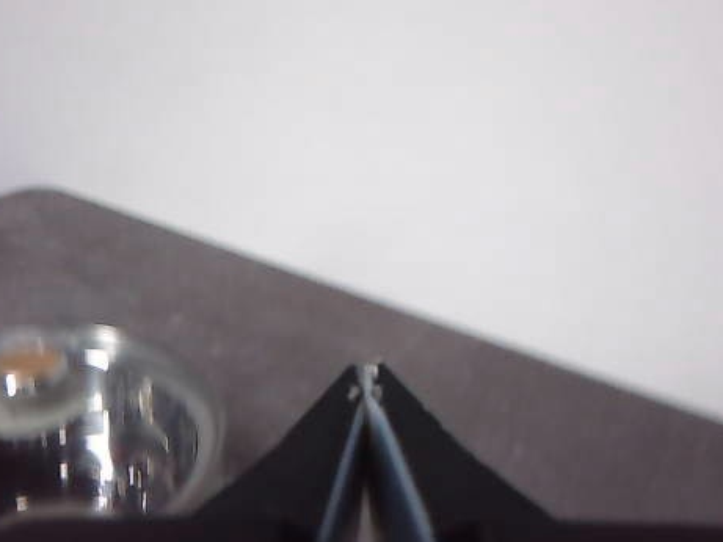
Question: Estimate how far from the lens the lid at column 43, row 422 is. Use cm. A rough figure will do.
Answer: 43 cm.

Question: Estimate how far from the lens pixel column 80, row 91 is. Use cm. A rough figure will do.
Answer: 102 cm.

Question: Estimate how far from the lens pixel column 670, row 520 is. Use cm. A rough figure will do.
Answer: 66 cm.

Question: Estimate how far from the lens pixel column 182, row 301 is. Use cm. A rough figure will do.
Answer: 88 cm.

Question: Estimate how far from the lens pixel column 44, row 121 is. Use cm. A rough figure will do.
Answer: 107 cm.

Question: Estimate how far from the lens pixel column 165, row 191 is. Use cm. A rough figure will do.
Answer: 103 cm.

